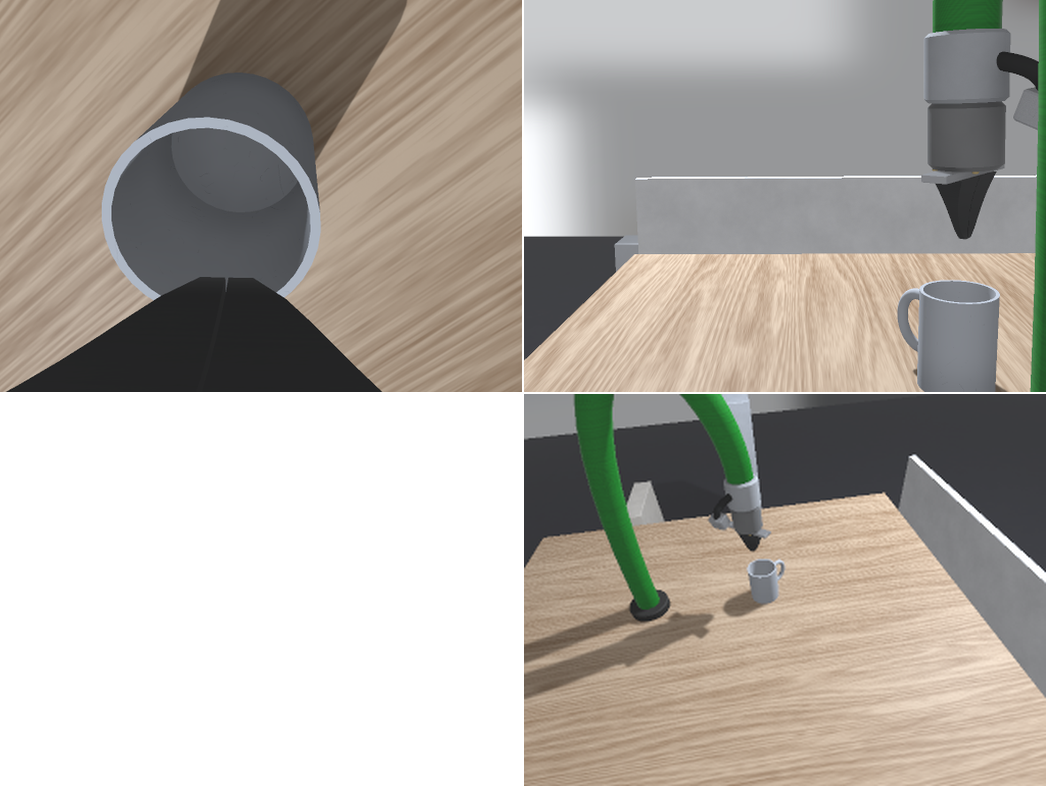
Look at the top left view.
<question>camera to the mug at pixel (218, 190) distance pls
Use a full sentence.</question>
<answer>The mug at pixel (218, 190) has a depth from the camera of 239 mm.</answer>
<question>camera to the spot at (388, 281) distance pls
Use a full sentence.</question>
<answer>The spot at (388, 281) has a depth from the camera of 255 mm.</answer>
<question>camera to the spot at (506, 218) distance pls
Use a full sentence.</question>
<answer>The spot at (506, 218) has a depth from the camera of 239 mm.</answer>
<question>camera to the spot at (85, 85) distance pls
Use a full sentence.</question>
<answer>The spot at (85, 85) has a depth from the camera of 230 mm.</answer>
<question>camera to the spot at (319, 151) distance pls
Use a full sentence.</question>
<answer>The spot at (319, 151) has a depth from the camera of 233 mm.</answer>
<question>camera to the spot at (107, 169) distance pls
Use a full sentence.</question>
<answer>The spot at (107, 169) has a depth from the camera of 243 mm.</answer>
